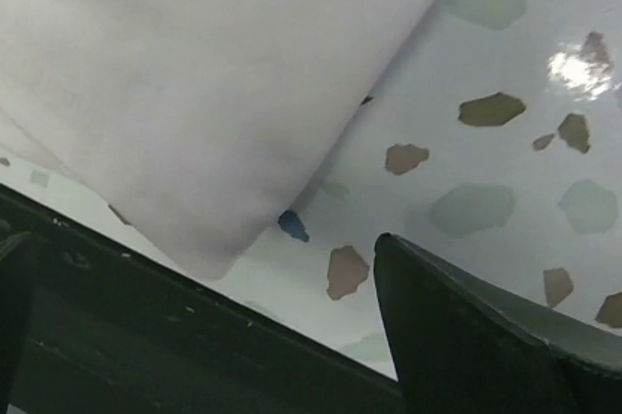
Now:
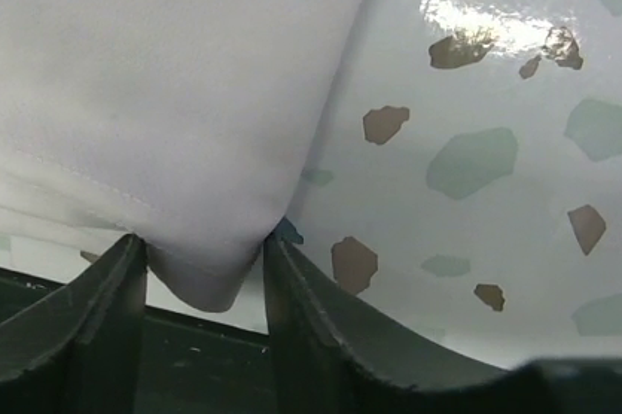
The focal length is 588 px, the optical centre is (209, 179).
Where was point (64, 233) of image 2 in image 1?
[94, 183]
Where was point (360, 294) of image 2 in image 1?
[345, 297]
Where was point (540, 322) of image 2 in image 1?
hidden
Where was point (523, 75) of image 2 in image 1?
[535, 146]
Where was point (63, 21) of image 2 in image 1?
[144, 5]
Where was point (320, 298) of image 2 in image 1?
on the gripper
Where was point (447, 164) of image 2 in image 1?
[449, 205]
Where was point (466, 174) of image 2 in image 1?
[464, 218]
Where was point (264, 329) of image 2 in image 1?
[253, 306]
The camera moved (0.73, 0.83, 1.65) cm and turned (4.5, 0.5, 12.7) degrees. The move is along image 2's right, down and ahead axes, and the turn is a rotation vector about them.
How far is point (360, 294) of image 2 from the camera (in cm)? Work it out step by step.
Match in image 1: (345, 297)
Lens distortion: small
Corrected for the turn = (345, 297) rotated by (-4.5, -0.5, -12.7) degrees = (370, 312)
Parallax in y = 312 - 294 = 18 px
Pixels from centre = 312 - 179 = 133 px
Depth = (focal length · move down - pixels from centre · move ahead) / parallax = (588 · 0.83 - 133 · 1.65) / 18 = (488.04 - 219.45) / 18 = 268.59 / 18 = 14.9 cm
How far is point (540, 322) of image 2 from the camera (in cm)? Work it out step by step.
Match in image 1: hidden, so can't triangulate
Depth ≈ 15.0 cm
